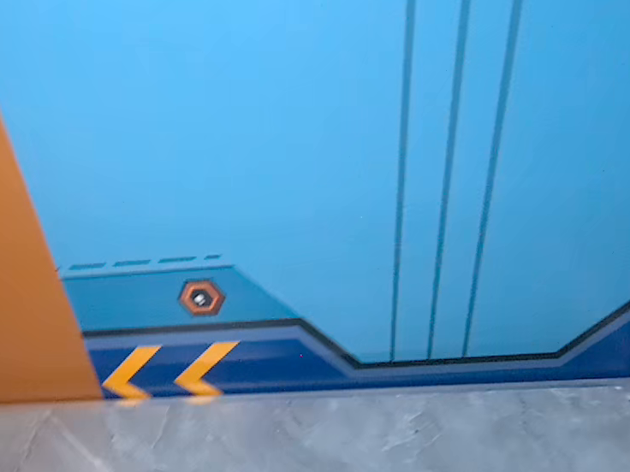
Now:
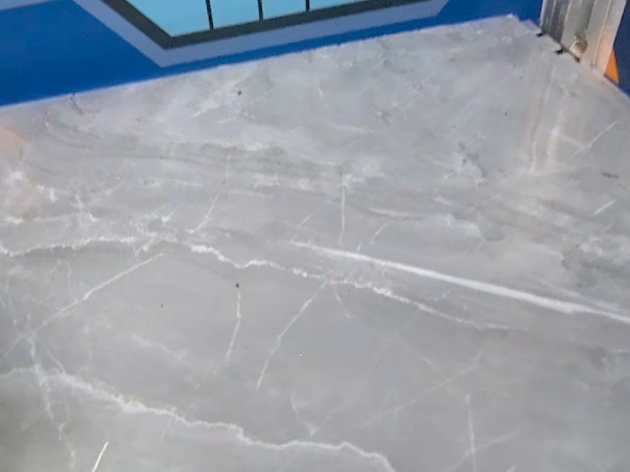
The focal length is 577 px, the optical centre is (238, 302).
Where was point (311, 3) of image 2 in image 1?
[466, 353]
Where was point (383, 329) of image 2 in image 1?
out of view
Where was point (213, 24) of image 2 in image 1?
[393, 358]
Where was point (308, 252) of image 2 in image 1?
out of view
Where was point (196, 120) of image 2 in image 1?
[387, 454]
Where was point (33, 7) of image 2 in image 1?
[271, 341]
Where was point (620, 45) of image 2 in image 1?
out of view
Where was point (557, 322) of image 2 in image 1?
out of view
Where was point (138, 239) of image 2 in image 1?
out of view
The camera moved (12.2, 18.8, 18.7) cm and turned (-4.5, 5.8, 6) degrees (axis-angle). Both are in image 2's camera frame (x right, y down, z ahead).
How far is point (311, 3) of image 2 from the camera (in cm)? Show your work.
In image 1: (466, 353)
Lens distortion: small, but non-square pixels can throw off triangulation
Estimated depth ≈ 42.8 cm
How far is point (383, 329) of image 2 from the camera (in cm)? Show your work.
In image 1: out of view, so can't triangulate
Estimated depth ≈ 23.3 cm
